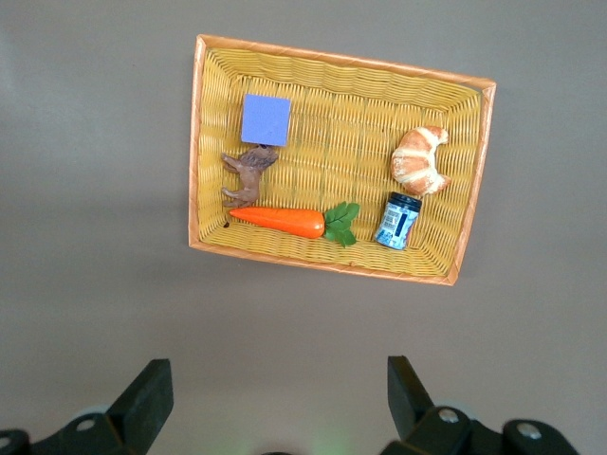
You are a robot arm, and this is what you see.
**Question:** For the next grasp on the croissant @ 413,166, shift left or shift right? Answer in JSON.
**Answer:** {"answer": "right"}

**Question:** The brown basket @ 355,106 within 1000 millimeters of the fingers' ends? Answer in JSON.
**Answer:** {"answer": true}

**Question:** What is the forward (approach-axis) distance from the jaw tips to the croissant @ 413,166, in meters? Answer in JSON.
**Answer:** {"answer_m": 0.357}

